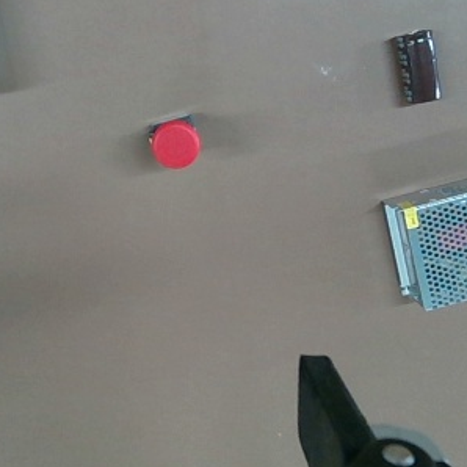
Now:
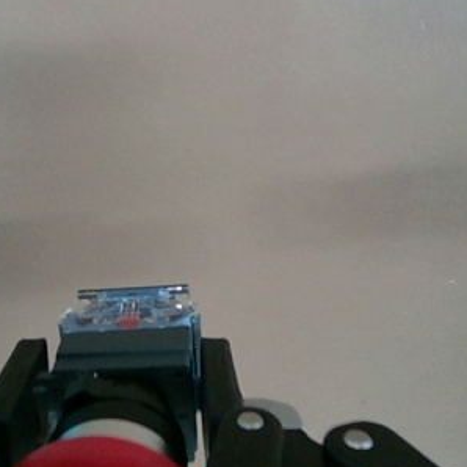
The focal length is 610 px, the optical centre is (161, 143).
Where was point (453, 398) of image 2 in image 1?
[321, 202]
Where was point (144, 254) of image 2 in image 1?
[137, 123]
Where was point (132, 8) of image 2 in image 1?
out of view
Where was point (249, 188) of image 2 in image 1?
[191, 81]
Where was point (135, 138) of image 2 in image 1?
[128, 57]
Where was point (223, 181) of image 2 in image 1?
[176, 78]
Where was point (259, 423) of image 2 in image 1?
on the gripper
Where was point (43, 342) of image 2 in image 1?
on the gripper
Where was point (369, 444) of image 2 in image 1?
on the gripper
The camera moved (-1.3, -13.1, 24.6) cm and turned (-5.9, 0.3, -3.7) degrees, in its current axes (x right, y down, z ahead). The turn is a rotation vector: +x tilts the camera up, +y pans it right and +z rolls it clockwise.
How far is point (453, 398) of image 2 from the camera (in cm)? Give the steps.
Same point in image 1: (321, 202)
Lens distortion: small
With the camera's turn undone = (321, 202) rotated by (5.9, -0.3, 3.7) degrees = (315, 149)
Shift in y = 149 - 398 = -249 px
Pixels from centre = 149 - 143 = 6 px
Depth = (focal length * move down - pixels from centre * move ahead) / shift = (610 * (-13.1) - 6 * 24.6) / (-249) = (-7991 - 147.6) / (-249) = -8138.6 / (-249) = 32.7 cm
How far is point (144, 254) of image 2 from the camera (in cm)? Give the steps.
Same point in image 1: (137, 123)
Lens distortion: small
With the camera's turn undone = (137, 123) rotated by (5.9, -0.3, 3.7) degrees = (137, 58)
Shift in y = 58 - 254 = -196 px
Pixels from centre = 58 - 143 = -85 px
Depth = (focal length * move down - pixels from centre * move ahead) / shift = (610 * (-13.1) - (-85) * 24.6) / (-196) = (-7991 - (-2091)) / (-196) = -5900 / (-196) = 30.1 cm
